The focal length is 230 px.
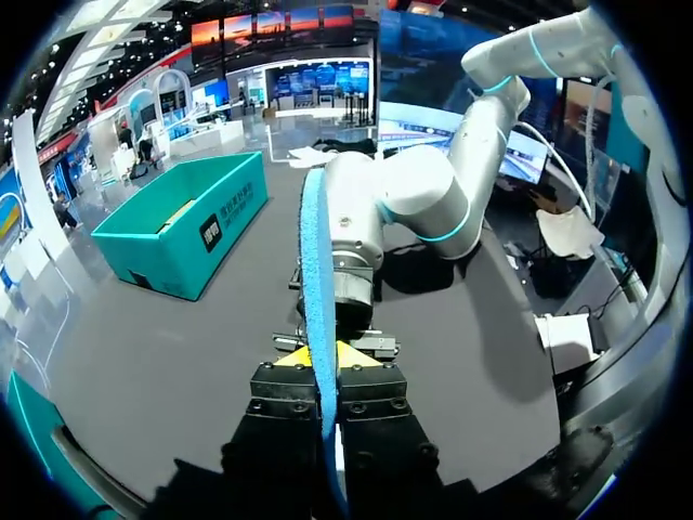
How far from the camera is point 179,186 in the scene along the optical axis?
21.83 inches

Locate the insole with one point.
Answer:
(315, 272)

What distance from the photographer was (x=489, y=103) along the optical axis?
11.08 inches

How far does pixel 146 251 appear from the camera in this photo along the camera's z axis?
10.57 inches

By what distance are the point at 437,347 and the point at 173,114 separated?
6.11 m

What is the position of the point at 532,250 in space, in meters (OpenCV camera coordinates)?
(1.805, -0.079, 1.577)

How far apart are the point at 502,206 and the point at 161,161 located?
6.20 m

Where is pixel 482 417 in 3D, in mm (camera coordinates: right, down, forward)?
(184, 203, 198)

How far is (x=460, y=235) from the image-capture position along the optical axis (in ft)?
0.93

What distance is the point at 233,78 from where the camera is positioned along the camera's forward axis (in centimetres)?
426.8

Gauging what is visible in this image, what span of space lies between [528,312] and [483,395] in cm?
20.0

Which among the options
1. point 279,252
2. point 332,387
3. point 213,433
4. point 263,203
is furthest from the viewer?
point 263,203

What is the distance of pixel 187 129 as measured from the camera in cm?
371.0

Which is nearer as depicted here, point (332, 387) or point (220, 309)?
point (332, 387)

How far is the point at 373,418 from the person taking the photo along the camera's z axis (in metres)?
0.07

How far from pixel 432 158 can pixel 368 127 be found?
525.3 centimetres

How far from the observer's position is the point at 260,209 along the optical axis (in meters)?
0.56

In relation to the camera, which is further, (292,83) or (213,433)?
(292,83)
